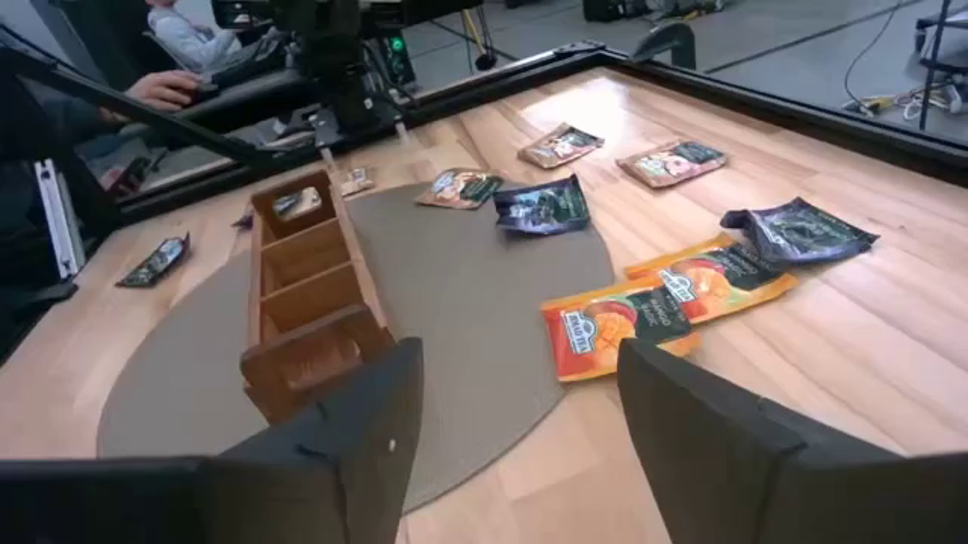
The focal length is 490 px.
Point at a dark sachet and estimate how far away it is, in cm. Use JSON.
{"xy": [542, 209], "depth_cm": 40.1}
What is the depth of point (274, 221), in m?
0.44
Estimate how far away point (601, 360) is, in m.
0.26
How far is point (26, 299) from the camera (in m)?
0.51
